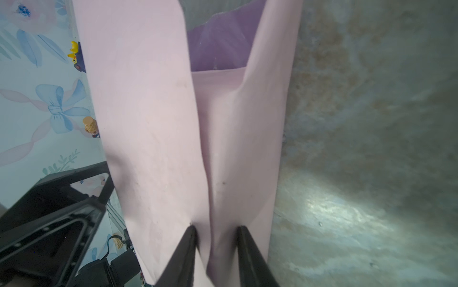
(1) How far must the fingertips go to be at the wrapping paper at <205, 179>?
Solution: 4.0 centimeters
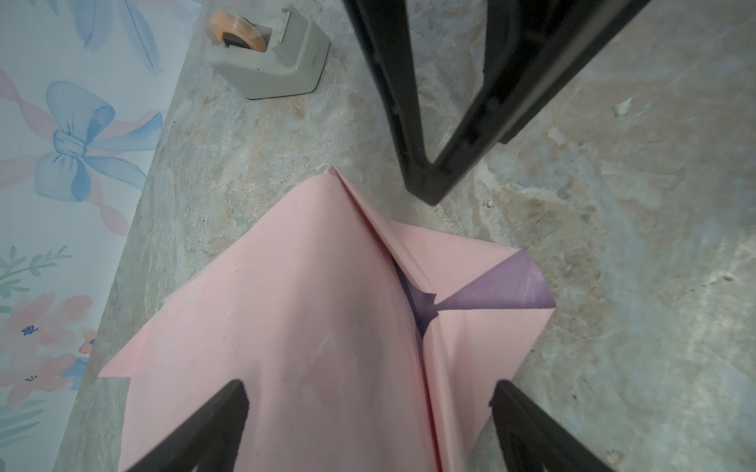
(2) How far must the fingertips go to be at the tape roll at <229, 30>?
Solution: 28.7 centimeters
